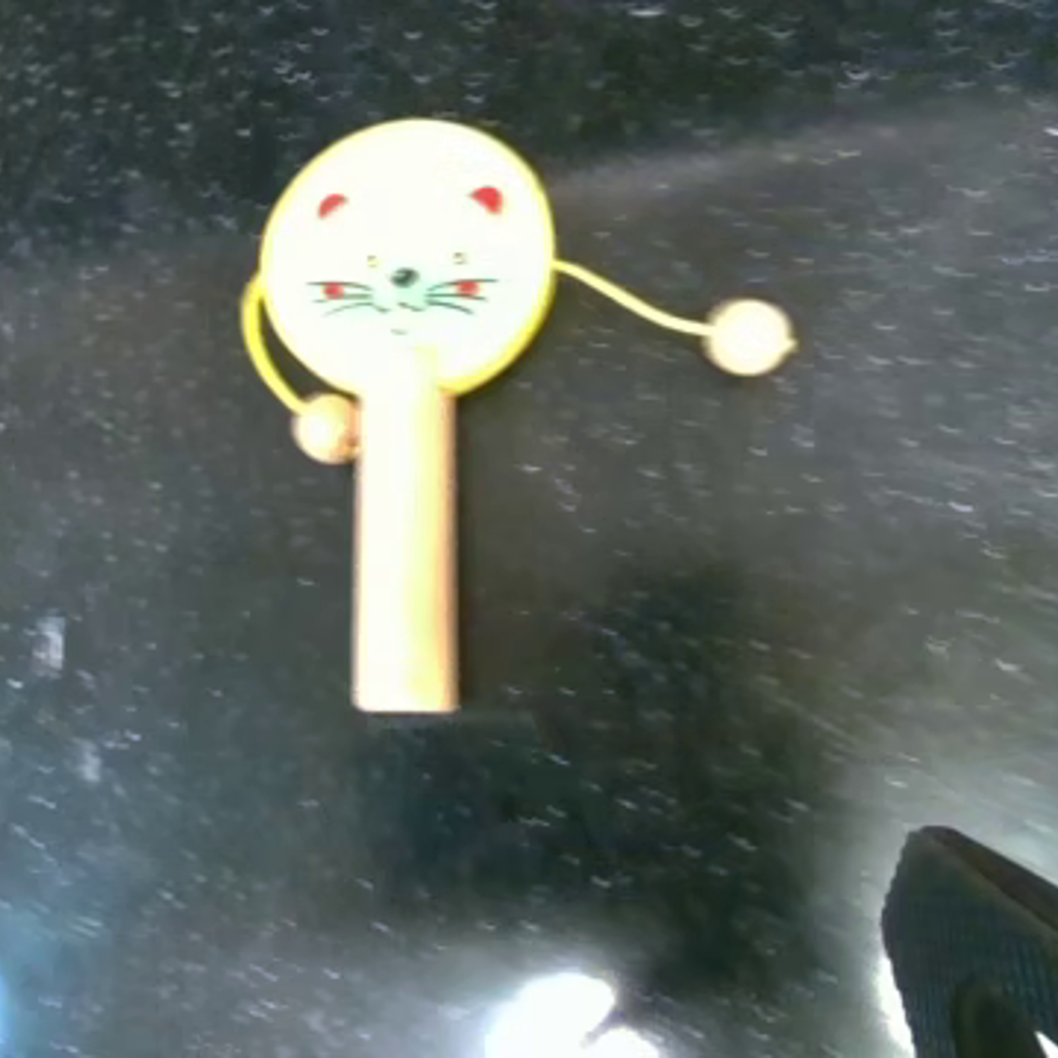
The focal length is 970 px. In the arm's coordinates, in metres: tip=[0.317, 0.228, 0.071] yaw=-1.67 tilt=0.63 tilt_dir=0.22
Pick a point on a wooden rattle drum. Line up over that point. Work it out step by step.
Wooden rattle drum: at (407, 289)
Going straight down, the gripper lands at: (518, 759)
Error right in the image ≈ -0.019 m
Error up in the image ≈ 0.078 m
Image right, in the arm's axes = (cos(yaw), sin(yaw)) = (cos(-1.67), sin(-1.67)) = (-0.099, -0.995)
Image up, in the arm's axes = (-sin(yaw), cos(yaw)) = (0.995, -0.099)
Move = error right * image right + error up * image up = -0.019 * (-0.099, -0.995) + 0.078 * (0.995, -0.099) = (0.079, 0.011) m
Goal = tip + move = (0.317, 0.228) + (0.079, 0.011) = (0.396, 0.239) m
Distance to move = sqrt(0.079^2 + 0.011^2) = 0.080 m
Lined up already (within 0.02 m)? 0.080 >= 0.02, so no
